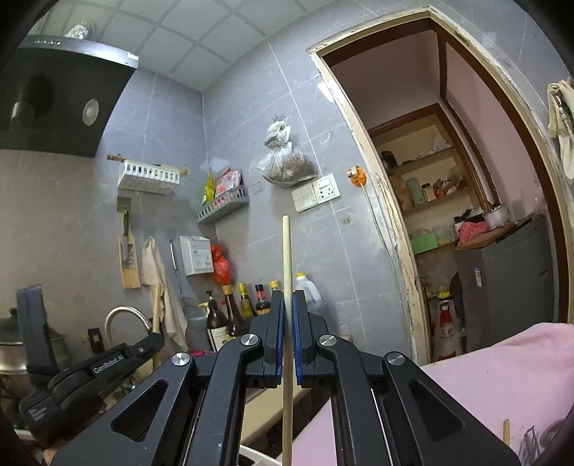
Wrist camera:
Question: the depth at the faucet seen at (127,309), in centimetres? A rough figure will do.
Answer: Approximately 44 cm.

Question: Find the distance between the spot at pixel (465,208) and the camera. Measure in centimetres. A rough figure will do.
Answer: Approximately 143 cm.

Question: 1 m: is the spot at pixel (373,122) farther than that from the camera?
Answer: Yes.

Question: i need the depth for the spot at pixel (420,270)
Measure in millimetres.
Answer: Approximately 1634 mm.

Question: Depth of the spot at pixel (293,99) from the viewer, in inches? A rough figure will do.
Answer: Approximately 32 in.

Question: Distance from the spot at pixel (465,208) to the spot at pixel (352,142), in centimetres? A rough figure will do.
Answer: Approximately 152 cm.

